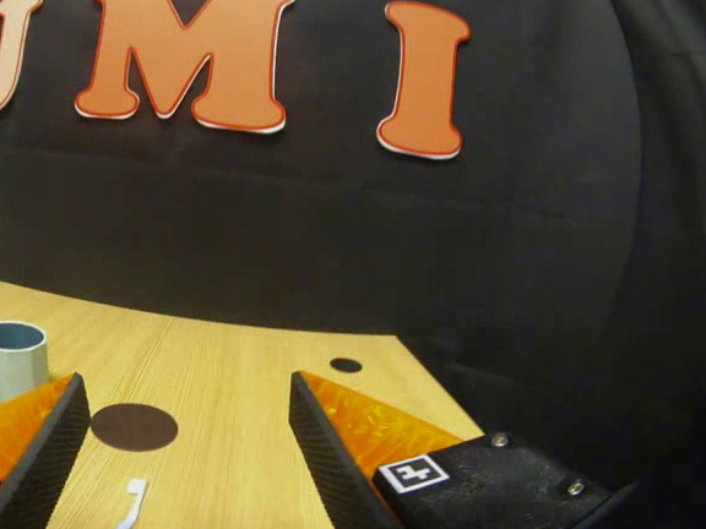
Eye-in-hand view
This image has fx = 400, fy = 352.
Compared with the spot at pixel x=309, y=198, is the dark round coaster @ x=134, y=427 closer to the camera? Yes.
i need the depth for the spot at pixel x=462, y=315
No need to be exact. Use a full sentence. The spot at pixel x=462, y=315 is at a depth of 764 millimeters.
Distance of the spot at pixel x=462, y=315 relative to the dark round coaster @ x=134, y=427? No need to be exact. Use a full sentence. Measured in 3D, the distance from the dark round coaster @ x=134, y=427 to the spot at pixel x=462, y=315 is 617 millimeters.
